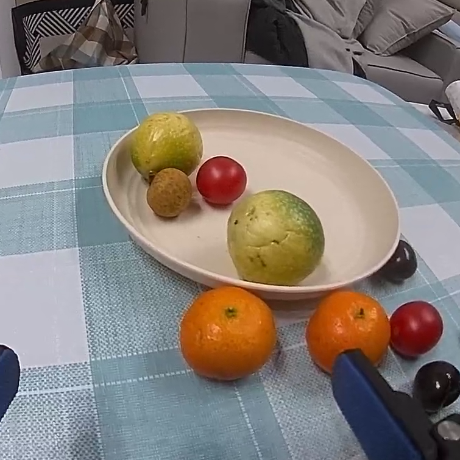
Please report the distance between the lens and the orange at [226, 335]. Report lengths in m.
around 0.140 m
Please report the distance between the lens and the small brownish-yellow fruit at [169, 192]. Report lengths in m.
around 0.216 m
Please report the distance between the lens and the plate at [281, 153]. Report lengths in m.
around 0.296 m
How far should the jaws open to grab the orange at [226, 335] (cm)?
around 4.0 cm
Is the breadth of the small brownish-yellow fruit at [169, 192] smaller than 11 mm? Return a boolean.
false
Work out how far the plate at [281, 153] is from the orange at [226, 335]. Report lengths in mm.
around 201 mm
